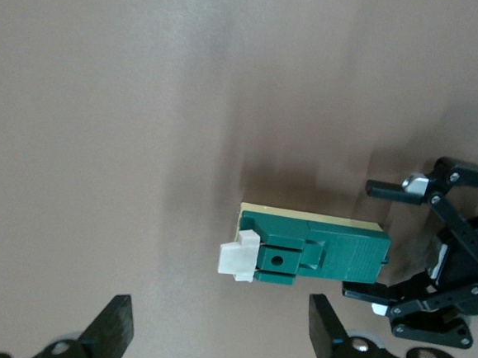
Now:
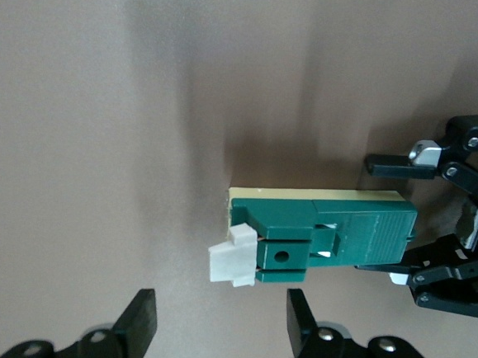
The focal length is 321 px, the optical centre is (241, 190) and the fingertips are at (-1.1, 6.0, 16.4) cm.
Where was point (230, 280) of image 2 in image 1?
[233, 274]
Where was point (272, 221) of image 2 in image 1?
[272, 230]
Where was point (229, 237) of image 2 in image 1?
[236, 240]
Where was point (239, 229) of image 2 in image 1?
[246, 233]
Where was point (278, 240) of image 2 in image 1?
[276, 246]
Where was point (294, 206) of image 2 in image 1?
[291, 222]
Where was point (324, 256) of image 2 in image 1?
[311, 268]
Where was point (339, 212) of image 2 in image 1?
[327, 232]
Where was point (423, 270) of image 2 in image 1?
[400, 303]
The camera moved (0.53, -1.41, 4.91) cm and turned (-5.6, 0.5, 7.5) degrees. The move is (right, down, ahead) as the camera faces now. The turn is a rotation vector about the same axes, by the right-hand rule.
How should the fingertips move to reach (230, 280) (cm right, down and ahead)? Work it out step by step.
Match in image 1: (233, 274)
Lens distortion: small
Without the rotation = (233, 274) rotated by (5.6, -0.5, -7.5) degrees = (239, 242)
Parallax in y = 242 - 280 = -38 px
Pixels from centre = 242 - 190 = 52 px
Depth = (focal length * move down - pixels from centre * move ahead) / parallax = (321 * (-1.41) - 52 * 4.91) / (-38) = (-452.61 - 255.32) / (-38) = -707.93 / (-38) = 18.6 cm
Right of the camera = (x - centre x) * depth / focal length = (230 - 241) * 18.6 / 321 = -0.6 cm
Down from the camera = (y - centre y) * depth / focal length = (280 - 190) * 18.6 / 321 = 5.2 cm
Offset = (right, down, depth) - fingertips = (-0.6, 5.2, 18.6) - (-1.1, 6.0, 16.4) = (0.5, -0.8, 2.2) cm
Between the fingers? no
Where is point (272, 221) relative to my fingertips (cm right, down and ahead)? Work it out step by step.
Match in image 1: (272, 230)
Lens distortion: small
Without the rotation = (272, 230) rotated by (5.6, -0.5, -7.5) degrees = (272, 194)
Parallax in y = 194 - 221 = -27 px
Pixels from centre = 194 - 190 = 4 px
Depth = (focal length * move down - pixels from centre * move ahead) / parallax = (321 * (-1.41) - 4 * 4.91) / (-27) = (-452.61 - 19.64) / (-27) = -472.25 / (-27) = 17.5 cm
Right of the camera = (x - centre x) * depth / focal length = (272 - 241) * 17.5 / 321 = 1.7 cm
Down from the camera = (y - centre y) * depth / focal length = (221 - 190) * 17.5 / 321 = 1.7 cm
Offset = (right, down, depth) - fingertips = (1.7, 1.7, 17.5) - (-1.1, 6.0, 16.4) = (2.8, -4.3, 1.1) cm
Between the fingers? no
